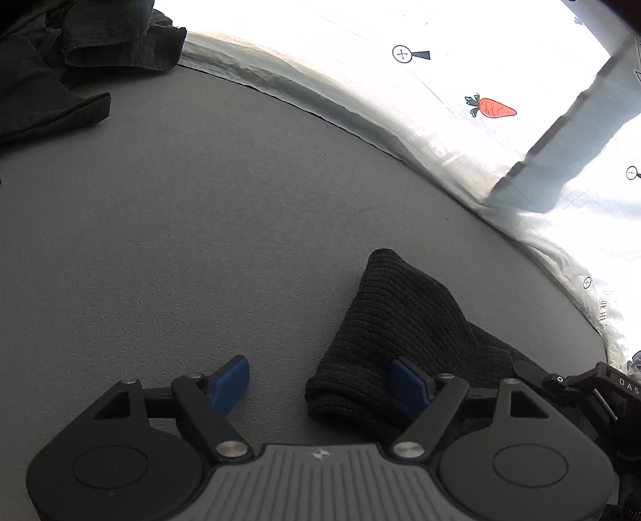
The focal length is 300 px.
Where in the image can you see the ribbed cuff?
[401,325]

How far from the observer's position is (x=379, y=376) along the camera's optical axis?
0.505 feet

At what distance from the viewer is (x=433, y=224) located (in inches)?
12.79

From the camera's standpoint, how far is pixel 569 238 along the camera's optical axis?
391mm

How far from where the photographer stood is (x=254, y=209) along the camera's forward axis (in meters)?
0.224

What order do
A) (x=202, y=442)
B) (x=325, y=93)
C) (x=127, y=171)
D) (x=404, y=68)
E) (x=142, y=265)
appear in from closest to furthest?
(x=202, y=442) → (x=142, y=265) → (x=127, y=171) → (x=404, y=68) → (x=325, y=93)

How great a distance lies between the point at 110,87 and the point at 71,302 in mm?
308

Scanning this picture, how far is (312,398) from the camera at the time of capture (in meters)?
0.150

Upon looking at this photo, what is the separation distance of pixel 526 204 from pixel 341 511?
491mm

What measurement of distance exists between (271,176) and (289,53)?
0.842 feet

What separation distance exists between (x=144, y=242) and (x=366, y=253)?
17.3 cm

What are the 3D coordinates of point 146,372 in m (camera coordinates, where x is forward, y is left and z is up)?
(0.135, 0.091, -0.042)

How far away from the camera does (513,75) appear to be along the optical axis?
0.808ft

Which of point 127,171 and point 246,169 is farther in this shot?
point 246,169

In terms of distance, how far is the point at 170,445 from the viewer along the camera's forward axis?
0.058m

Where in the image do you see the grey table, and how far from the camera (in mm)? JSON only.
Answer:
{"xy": [200, 225], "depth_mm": 196}

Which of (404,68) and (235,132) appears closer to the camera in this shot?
(235,132)

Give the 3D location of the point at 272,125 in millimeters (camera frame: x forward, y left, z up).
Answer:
(303, 54, 193)

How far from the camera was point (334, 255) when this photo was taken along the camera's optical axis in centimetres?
23.2
